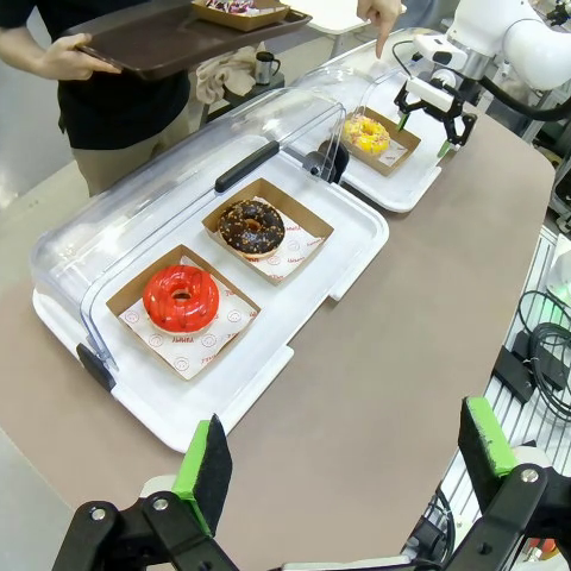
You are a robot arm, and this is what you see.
i need the depth for the red donut at (181, 296)
[a] 20.2 inches
[b] 10.2 inches
[c] 7.3 inches
[d] 14.3 inches
=> a
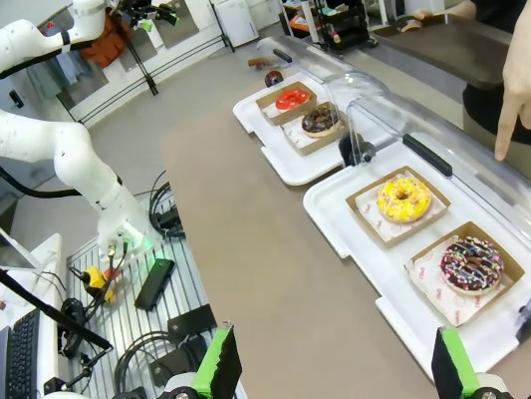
i need the depth for the dark sprinkled donut at (322, 119)
[a] 100.0 inches
[b] 32.8 inches
[c] 69.0 inches
[d] 47.6 inches
=> b
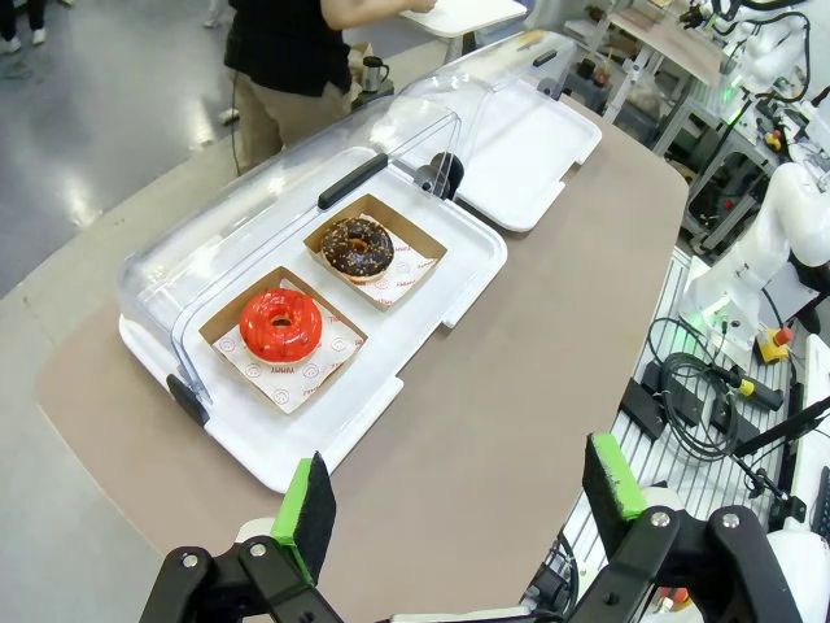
i need the depth for the chocolate donut at (358, 247)
[a] 14.7 inches
[b] 58.8 inches
[c] 37.0 inches
[d] 23.4 inches
=> d
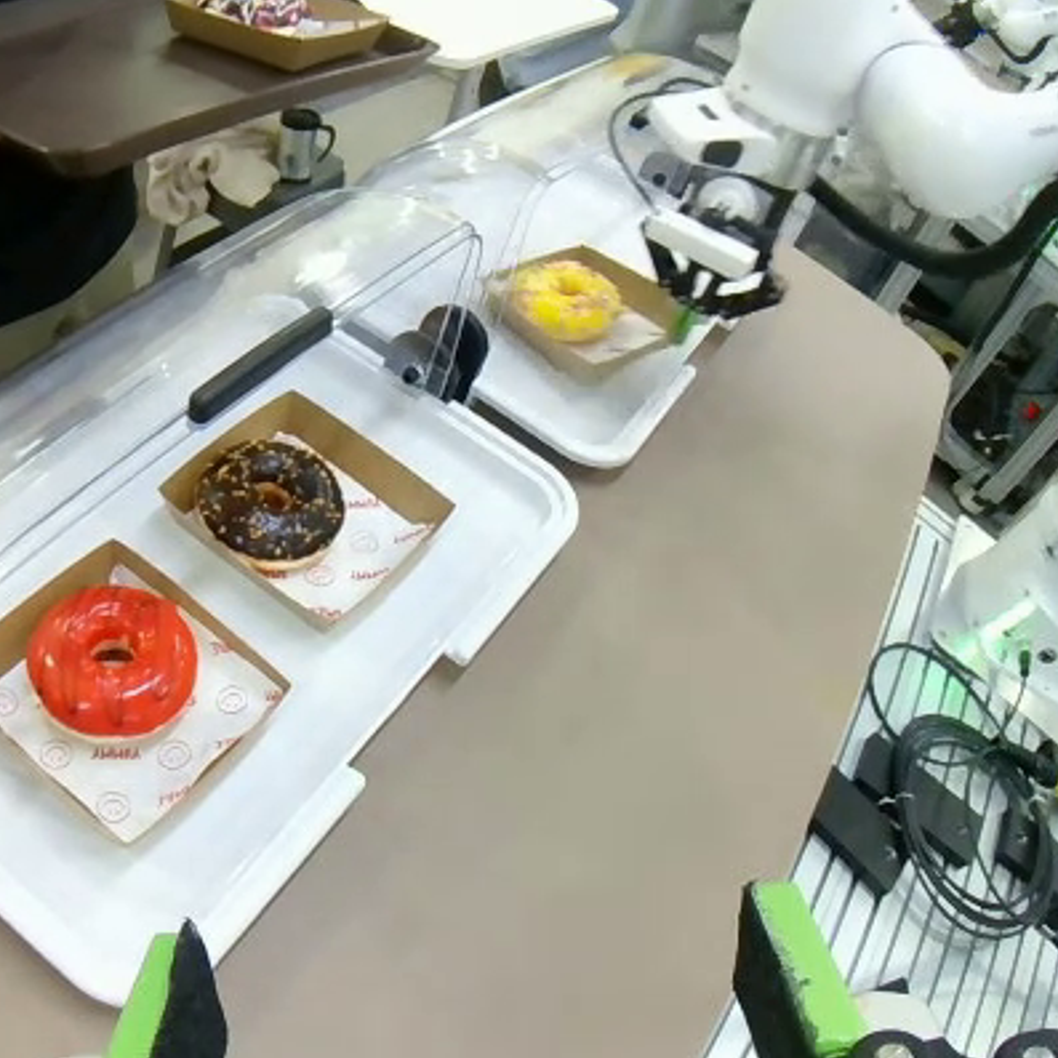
i need the depth for the red donut at (113, 656)
[a] 11.4 inches
[b] 20.1 inches
=> b
